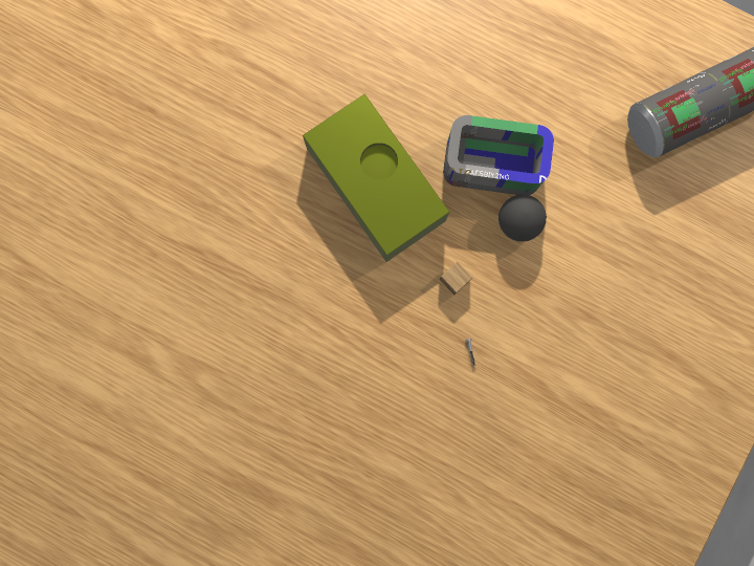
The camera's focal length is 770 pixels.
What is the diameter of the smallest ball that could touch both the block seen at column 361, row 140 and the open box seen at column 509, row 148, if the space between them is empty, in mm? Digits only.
23

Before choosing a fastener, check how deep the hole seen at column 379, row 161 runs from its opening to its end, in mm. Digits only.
6

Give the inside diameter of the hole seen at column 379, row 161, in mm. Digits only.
34

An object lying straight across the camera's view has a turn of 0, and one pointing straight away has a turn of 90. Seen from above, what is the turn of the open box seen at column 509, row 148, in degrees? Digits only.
8

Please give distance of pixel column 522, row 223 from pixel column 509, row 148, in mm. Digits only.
84

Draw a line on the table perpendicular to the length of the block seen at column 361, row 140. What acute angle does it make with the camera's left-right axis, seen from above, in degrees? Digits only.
34

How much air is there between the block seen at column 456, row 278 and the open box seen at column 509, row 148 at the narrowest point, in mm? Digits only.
73

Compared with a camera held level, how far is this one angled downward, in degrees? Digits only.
83

